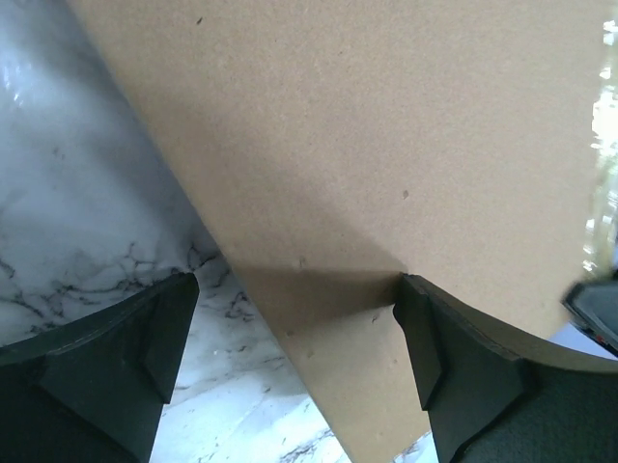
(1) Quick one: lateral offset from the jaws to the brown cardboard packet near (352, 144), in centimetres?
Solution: 2 centimetres to the right
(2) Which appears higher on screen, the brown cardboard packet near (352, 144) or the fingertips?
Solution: the brown cardboard packet near (352, 144)
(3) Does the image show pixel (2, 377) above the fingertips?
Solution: no
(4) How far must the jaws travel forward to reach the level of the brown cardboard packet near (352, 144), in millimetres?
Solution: 22 millimetres
